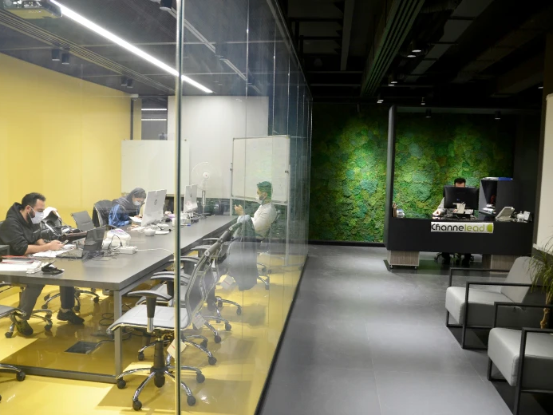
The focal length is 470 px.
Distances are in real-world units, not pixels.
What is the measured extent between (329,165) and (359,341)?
22.2 ft

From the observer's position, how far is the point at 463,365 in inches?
172

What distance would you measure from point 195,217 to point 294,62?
162 inches

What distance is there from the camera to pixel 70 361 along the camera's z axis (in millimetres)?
3467

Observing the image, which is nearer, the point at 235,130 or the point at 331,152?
the point at 235,130

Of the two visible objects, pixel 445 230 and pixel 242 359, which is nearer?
pixel 242 359

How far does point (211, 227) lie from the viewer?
2234 mm

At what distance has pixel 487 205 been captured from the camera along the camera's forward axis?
9691mm

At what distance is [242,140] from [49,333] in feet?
6.67

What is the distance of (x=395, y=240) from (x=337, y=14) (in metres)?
4.03

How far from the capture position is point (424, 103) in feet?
31.9

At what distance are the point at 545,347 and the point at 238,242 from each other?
2.53 meters

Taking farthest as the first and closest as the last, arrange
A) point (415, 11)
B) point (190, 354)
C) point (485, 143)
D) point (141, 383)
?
point (485, 143)
point (415, 11)
point (141, 383)
point (190, 354)

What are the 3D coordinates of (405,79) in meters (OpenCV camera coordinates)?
(2.58, -2.55, 9.47)

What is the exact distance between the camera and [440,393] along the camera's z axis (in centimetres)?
378

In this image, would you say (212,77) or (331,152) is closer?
(212,77)

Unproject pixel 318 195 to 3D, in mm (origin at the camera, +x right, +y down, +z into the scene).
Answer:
(1009, -277, 11299)

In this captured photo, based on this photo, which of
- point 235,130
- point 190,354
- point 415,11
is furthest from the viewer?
point 415,11

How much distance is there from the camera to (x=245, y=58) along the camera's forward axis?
2684 mm

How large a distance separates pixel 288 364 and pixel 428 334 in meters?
1.79

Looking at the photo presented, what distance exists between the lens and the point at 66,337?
3.68 metres

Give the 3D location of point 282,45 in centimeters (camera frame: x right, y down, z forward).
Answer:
(6, -153, 446)

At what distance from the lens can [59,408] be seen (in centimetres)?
277
